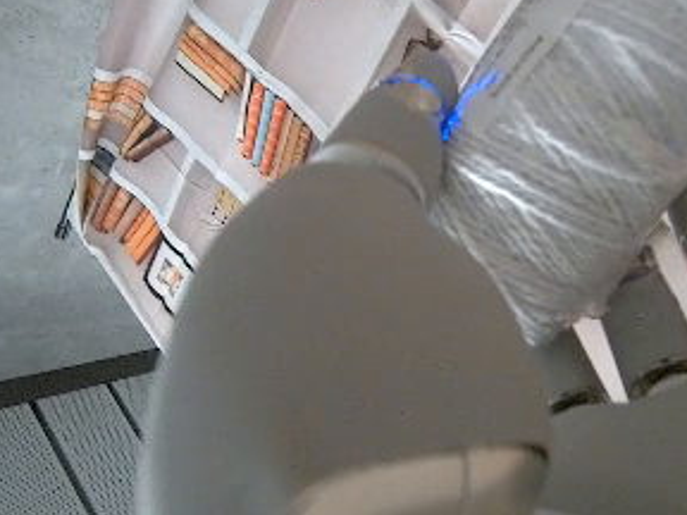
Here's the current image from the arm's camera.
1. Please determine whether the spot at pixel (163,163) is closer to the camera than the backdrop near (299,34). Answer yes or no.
no
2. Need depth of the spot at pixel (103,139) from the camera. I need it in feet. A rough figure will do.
3
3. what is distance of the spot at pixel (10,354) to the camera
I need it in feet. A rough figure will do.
5
